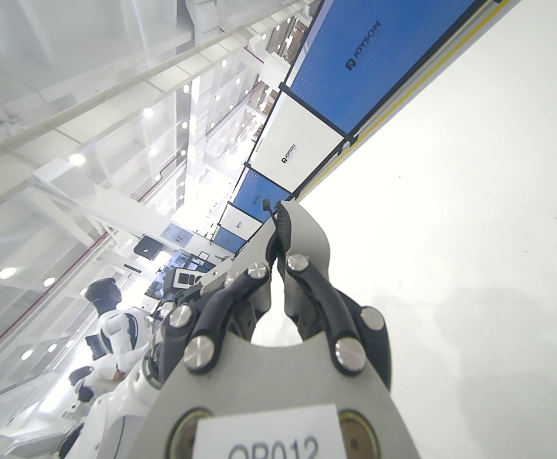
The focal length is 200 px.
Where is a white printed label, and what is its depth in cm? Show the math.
Pixel: (308, 432)
Opposite edges: (196, 431), (340, 431)
Span in pixels = 340 - 196 = 144 px
Real span ≈ 3.3 cm
Distance = focal length × real span / span in pixels = 200 × 3.3 / 144 = 4.6 cm
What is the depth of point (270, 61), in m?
4.980
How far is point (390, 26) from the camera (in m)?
1.196
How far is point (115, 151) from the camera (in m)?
3.508
